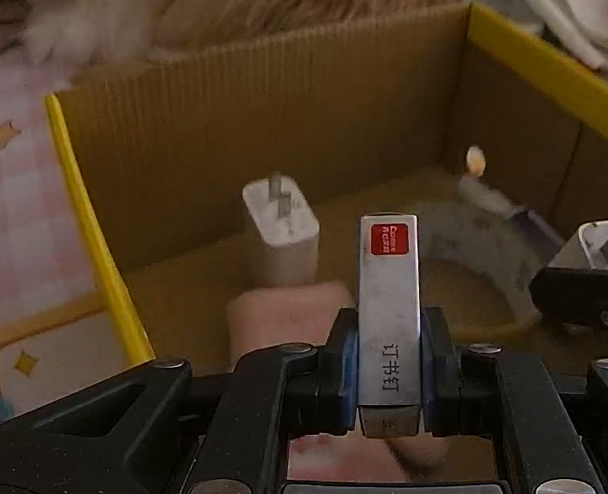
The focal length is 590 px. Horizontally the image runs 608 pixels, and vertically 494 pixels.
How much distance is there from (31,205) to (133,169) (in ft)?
0.41

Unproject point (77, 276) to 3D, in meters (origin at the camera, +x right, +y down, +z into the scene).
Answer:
(-0.127, 0.019, 0.313)

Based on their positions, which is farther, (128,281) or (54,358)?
(128,281)

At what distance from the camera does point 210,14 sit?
378 millimetres

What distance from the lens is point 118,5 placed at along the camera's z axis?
431 mm

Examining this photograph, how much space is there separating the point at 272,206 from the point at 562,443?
22.0 cm

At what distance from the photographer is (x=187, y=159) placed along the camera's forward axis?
281mm

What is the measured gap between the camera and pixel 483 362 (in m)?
0.10

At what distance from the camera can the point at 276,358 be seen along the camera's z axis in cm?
9.7

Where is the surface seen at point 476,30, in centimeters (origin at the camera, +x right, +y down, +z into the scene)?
(9.7, -12.3, 30.8)

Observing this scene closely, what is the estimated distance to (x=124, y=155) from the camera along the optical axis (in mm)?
262

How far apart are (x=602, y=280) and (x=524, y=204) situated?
0.600ft

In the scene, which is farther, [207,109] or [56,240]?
[56,240]

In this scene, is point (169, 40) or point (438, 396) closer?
point (438, 396)

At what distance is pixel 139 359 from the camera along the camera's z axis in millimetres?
145

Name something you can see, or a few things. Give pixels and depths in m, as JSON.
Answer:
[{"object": "staple box", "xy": [390, 306], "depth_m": 0.133}]

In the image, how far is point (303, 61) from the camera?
278 millimetres

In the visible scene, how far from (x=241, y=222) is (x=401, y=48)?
0.13m
